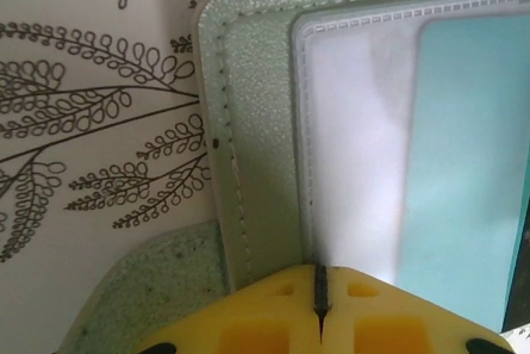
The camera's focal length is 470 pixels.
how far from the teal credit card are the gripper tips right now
approximately 5.8 centimeters
